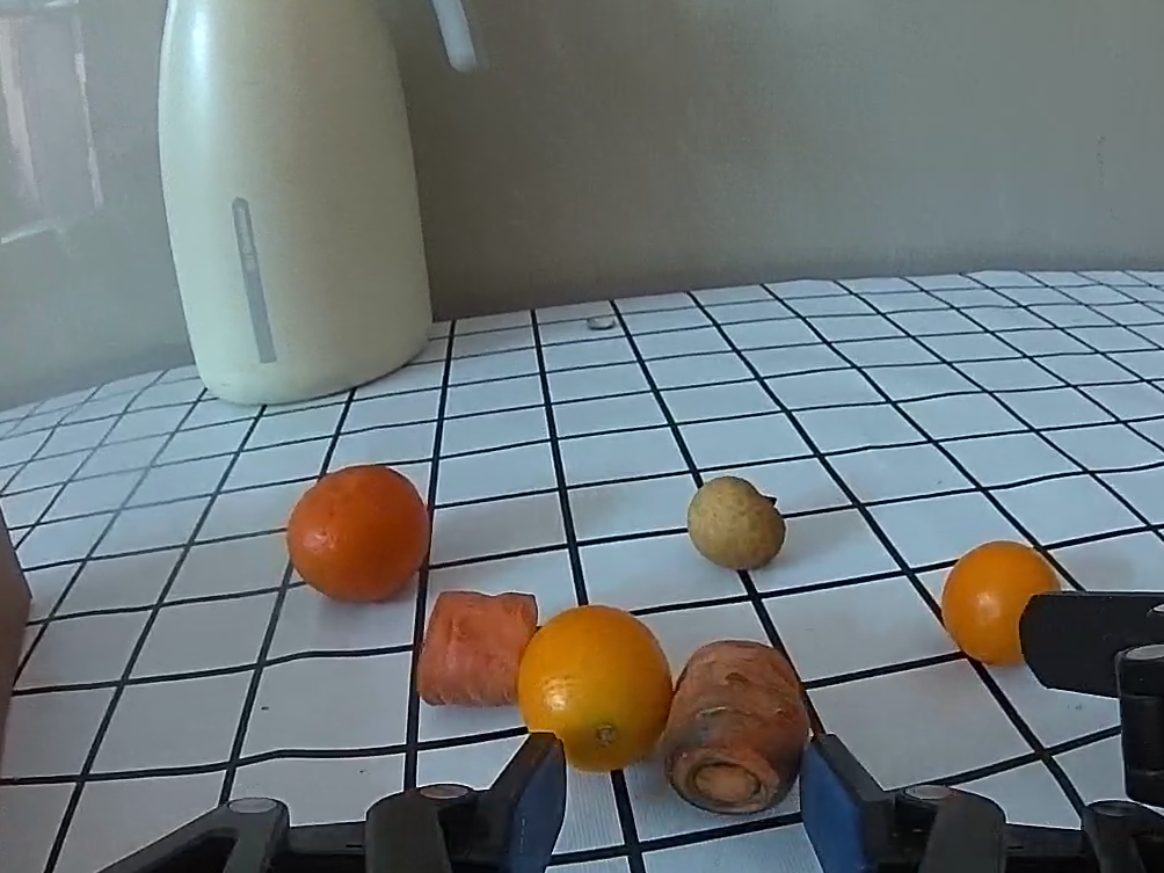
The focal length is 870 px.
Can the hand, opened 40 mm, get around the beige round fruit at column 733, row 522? yes
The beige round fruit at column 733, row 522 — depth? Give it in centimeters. 24.6 cm
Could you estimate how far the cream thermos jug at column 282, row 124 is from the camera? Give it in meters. 0.332 m
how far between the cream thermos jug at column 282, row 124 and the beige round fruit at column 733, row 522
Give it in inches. 11.2 in
